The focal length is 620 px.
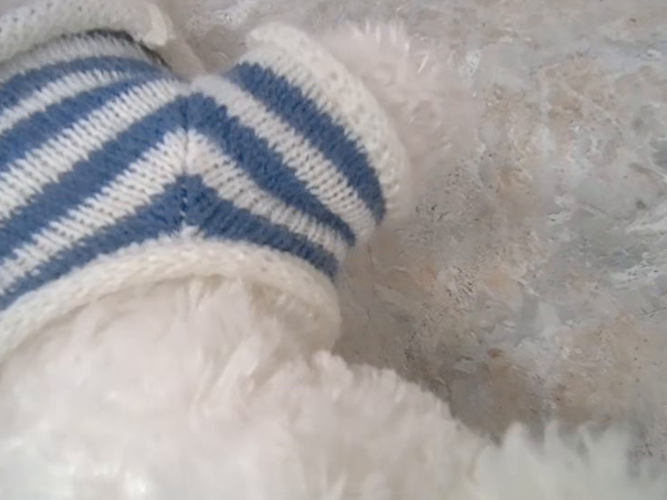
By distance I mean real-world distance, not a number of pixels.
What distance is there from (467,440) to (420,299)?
0.497 feet

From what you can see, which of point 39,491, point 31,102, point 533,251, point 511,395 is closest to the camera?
point 39,491

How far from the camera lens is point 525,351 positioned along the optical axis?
0.245 metres

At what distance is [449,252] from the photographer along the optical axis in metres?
0.263

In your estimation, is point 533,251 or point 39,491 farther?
point 533,251

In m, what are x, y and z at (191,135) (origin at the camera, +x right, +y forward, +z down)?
(-0.029, 0.123, -0.021)

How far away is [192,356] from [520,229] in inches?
7.73

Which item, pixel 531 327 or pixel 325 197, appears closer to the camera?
pixel 325 197

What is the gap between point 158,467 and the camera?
0.311 ft

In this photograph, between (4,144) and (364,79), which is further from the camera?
(364,79)

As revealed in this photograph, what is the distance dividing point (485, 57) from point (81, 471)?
0.272 metres

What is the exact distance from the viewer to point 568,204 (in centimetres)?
27.7

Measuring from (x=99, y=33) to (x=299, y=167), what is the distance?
61 millimetres

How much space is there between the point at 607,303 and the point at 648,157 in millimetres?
73

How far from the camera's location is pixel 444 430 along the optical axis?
0.102m

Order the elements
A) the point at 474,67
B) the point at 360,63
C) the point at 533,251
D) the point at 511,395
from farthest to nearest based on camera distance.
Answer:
the point at 474,67 → the point at 533,251 → the point at 511,395 → the point at 360,63

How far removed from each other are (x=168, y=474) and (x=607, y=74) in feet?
0.946

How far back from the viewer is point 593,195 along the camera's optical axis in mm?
280

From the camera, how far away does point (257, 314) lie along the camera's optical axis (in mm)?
113

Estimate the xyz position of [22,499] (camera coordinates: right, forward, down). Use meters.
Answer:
(-0.054, 0.100, 0.041)

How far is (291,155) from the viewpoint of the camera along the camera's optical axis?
0.129 meters

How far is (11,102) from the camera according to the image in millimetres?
122

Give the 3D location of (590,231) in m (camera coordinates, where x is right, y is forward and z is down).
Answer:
(0.106, 0.272, -0.005)
